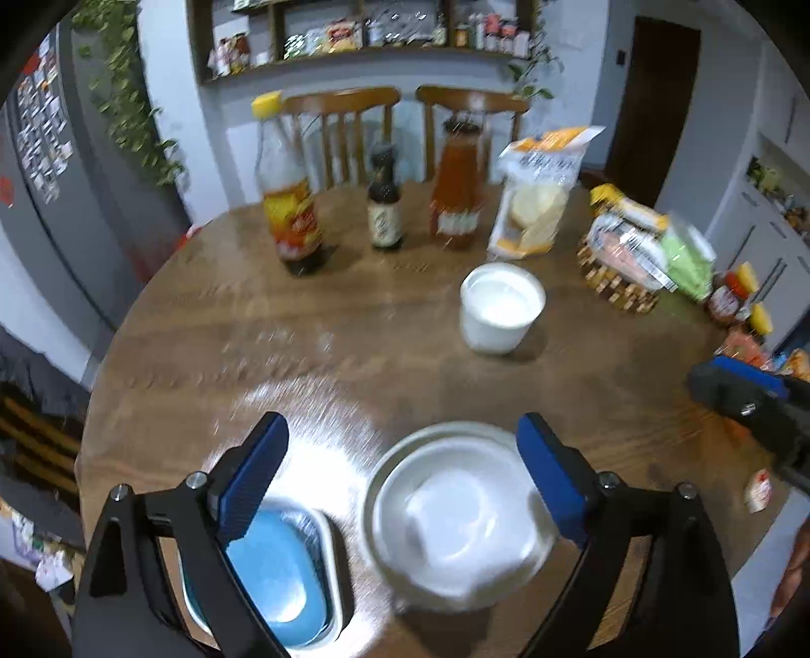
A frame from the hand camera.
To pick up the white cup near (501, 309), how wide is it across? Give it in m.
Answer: The span of the white cup near (501, 309) from edge to edge is 0.082 m.
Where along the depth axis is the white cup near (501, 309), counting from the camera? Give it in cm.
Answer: From the viewpoint of this photo, the white cup near (501, 309) is 32.4 cm away.
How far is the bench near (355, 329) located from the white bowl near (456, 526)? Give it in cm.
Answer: From the bench near (355, 329) to the white bowl near (456, 526) it is 23.6 cm.
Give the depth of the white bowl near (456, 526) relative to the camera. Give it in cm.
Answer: From where the picture was taken, the white bowl near (456, 526) is about 21.0 cm away.
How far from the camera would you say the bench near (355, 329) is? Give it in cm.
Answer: Measured from the camera, the bench near (355, 329) is 35.5 cm away.
